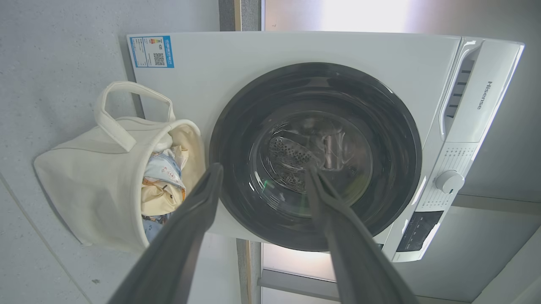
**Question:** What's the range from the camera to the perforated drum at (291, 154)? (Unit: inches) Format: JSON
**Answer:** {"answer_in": 22.4}

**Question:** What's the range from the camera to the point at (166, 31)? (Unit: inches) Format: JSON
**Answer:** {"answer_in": 25.3}

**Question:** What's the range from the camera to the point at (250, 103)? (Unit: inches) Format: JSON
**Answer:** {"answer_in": 17.8}

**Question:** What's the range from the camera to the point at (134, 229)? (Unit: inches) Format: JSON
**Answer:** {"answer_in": 13.5}

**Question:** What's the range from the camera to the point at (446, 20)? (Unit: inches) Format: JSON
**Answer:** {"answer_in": 40.6}

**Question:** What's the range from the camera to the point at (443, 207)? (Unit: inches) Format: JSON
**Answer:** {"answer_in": 20.9}

